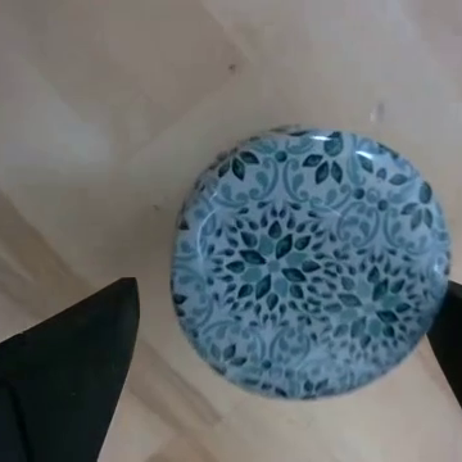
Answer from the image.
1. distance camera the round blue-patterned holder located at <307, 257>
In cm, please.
8.8 centimetres
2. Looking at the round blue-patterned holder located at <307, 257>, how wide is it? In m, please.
0.060 metres
